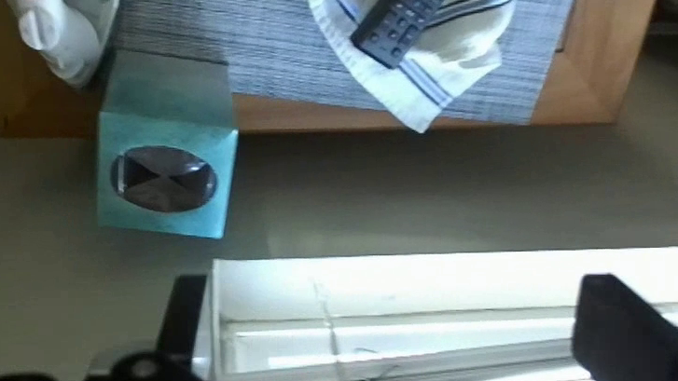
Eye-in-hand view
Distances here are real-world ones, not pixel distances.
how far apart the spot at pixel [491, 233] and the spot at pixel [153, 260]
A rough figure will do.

34 centimetres

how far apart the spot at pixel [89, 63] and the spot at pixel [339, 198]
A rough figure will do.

29 centimetres

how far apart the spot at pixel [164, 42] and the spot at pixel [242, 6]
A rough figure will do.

8 centimetres

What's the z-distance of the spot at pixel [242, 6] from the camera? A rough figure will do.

63 centimetres

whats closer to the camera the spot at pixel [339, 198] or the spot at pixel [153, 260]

The spot at pixel [153, 260]

